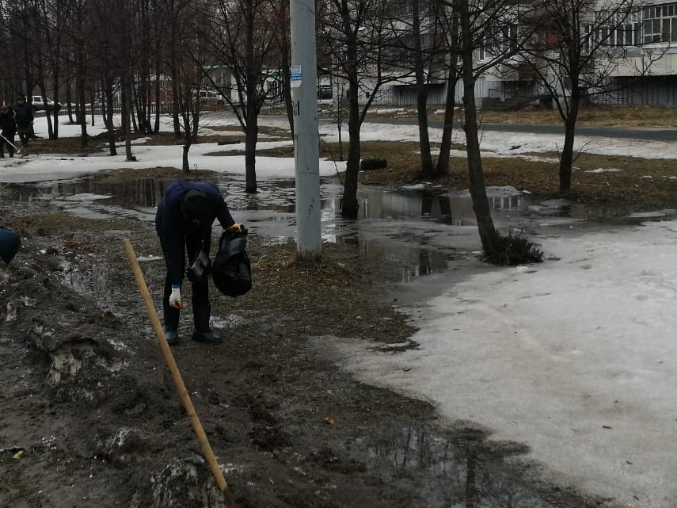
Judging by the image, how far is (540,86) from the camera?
125 feet

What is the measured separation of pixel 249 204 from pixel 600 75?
20.5 feet

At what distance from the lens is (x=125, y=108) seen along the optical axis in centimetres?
2540

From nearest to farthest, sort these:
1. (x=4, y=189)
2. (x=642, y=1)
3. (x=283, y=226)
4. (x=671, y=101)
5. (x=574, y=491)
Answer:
(x=574, y=491)
(x=283, y=226)
(x=4, y=189)
(x=642, y=1)
(x=671, y=101)

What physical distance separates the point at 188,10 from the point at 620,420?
70.2 feet

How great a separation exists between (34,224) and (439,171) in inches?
344

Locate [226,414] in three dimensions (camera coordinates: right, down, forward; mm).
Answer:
(-664, 936, 5193)

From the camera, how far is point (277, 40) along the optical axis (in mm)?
16042

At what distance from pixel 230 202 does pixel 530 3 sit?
19.6ft

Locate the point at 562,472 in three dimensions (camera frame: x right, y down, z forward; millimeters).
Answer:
(1095, 1067, 4507)

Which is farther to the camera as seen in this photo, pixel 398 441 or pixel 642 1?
pixel 642 1

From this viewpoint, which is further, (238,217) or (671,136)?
(671,136)

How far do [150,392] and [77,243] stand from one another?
658cm

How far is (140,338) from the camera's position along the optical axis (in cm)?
699

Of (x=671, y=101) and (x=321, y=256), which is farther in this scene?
(x=671, y=101)

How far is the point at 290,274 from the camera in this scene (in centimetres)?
909

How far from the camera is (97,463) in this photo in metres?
4.63

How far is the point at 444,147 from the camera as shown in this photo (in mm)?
18753

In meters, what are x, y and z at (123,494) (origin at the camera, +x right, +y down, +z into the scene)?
(-1.03, 1.15, 4.21)

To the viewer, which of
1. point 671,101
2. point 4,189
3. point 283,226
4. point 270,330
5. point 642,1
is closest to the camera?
point 270,330

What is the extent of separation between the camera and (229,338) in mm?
7052

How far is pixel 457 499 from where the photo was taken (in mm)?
4222

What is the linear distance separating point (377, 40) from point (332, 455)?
839 centimetres
